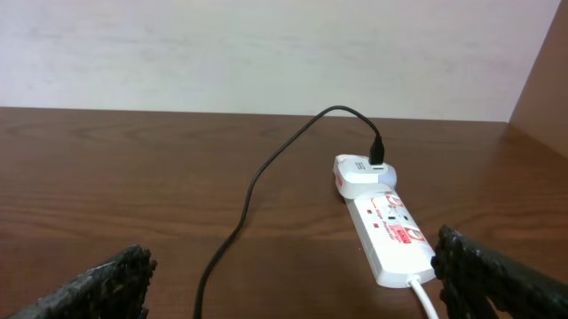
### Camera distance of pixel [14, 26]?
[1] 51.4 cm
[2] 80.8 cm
1

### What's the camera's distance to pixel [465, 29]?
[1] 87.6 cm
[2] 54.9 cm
2

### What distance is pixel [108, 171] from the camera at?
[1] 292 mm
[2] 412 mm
2

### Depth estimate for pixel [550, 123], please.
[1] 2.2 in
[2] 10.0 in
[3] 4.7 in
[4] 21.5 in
4

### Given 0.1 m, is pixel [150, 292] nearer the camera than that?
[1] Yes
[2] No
2

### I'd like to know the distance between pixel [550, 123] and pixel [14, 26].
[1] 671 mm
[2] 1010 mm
2

